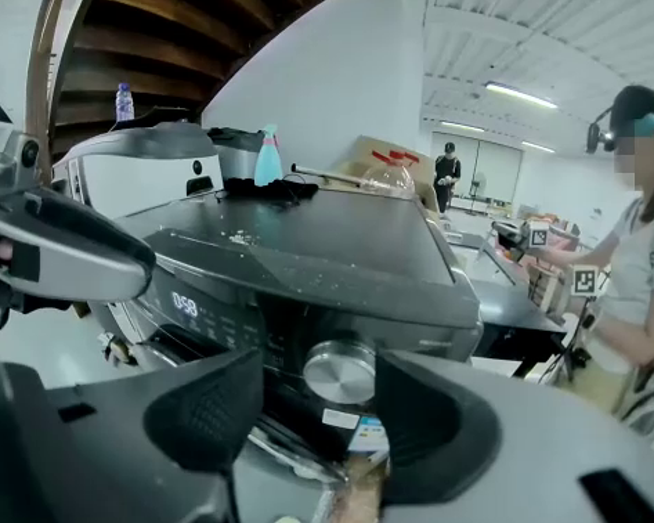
A string stretched from the dial near (340, 370) to point (185, 133) would measure 82.9 centimetres.
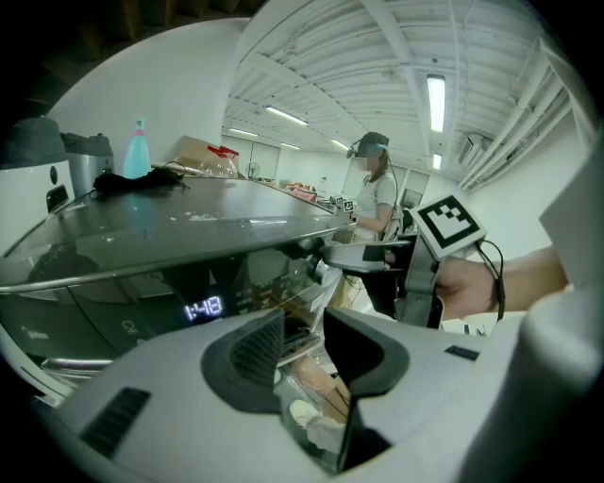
A string stretched from the lit display near (202, 308) to point (282, 279) would measure 8.9 centimetres.
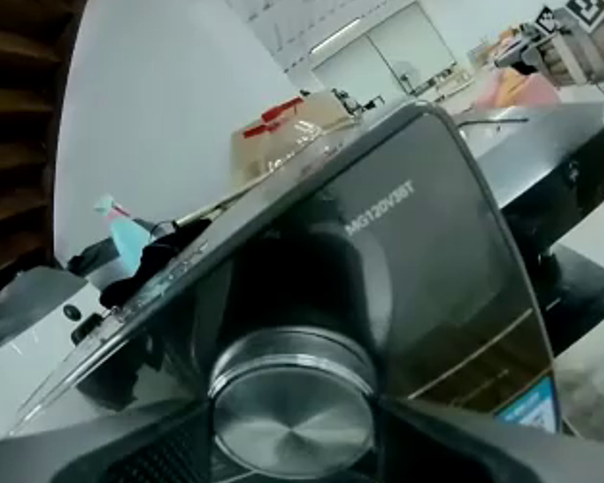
A string stretched from the blue sticker near (535, 395) to the dial near (295, 416) would measure 12.3 centimetres.
